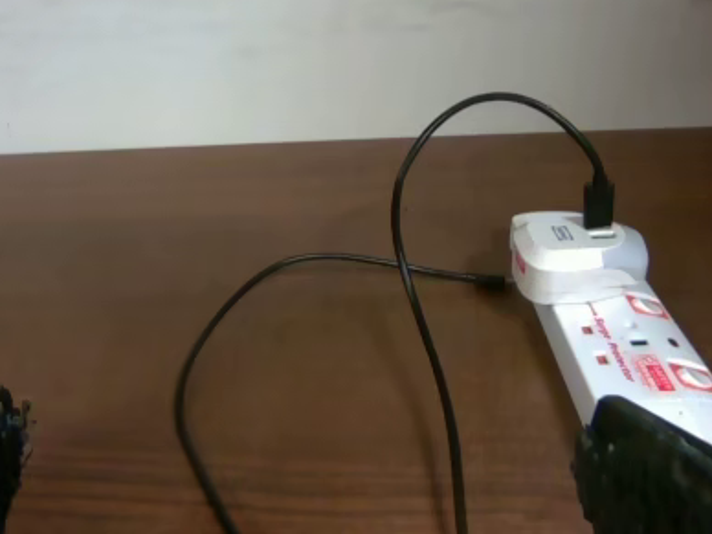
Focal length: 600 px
The left/right gap between the gripper fingers and the white adapter at pixel (624, 351) measures 161mm right.
Measured along the approach axis, the fingertips are short of the white adapter at pixel (624, 351) by 172mm.
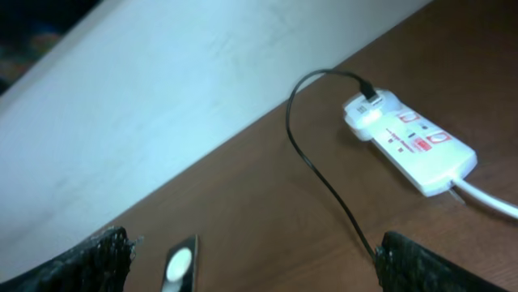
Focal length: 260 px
The left/right gap between the gripper fingers and the white adapter at pixel (434, 159) measures 191mm right.
Measured along the approach axis, the fingertips are short of the white adapter at pixel (434, 159) by 180mm.
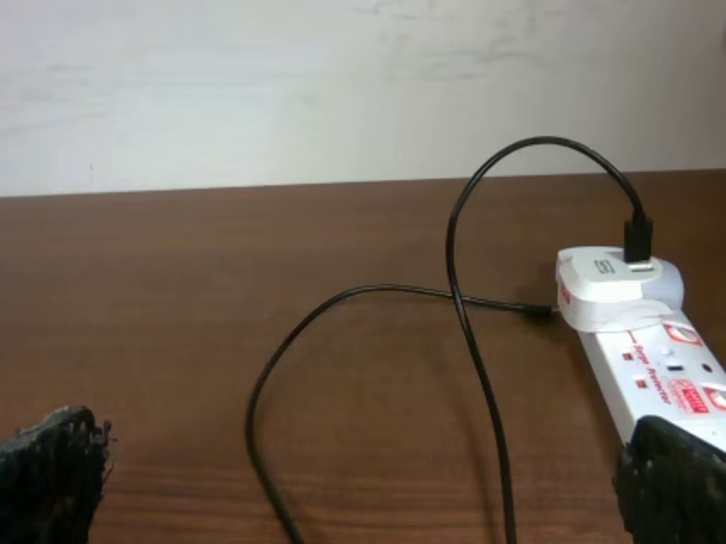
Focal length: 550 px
The left/right gap between the gripper fingers and the white adapter at pixel (662, 374) measures 161mm right.
Measured along the approach axis, the fingertips are short of the white adapter at pixel (662, 374) by 173mm.
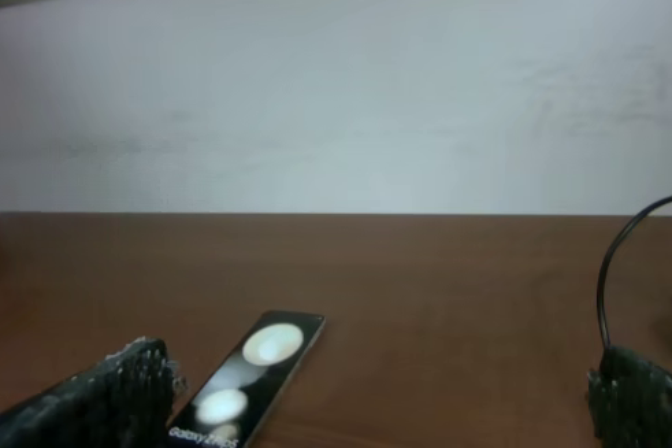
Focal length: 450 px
The left/right gap between the gripper fingers and the phone at pixel (219, 419) measures 131mm left.
Measured along the approach axis, the fingertips are short of the phone at pixel (219, 419) by 167mm.
